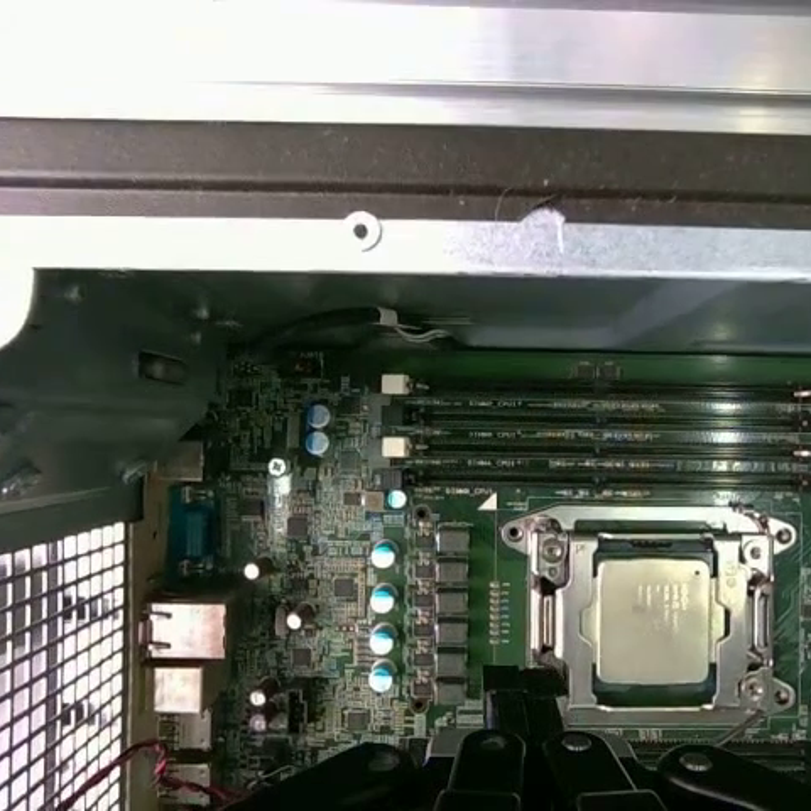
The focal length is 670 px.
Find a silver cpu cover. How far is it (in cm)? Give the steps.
Position in the image: (651, 598)
Endpoints: (531, 615), (771, 615)
Span in the image = 771 − 531 = 240 px
Real span ≈ 8.2 cm
Distance = focal length × real span / span in the image = 670 × 8.2 / 240 = 22.9 cm
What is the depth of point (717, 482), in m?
0.231
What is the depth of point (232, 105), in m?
0.084
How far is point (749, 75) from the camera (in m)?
0.262
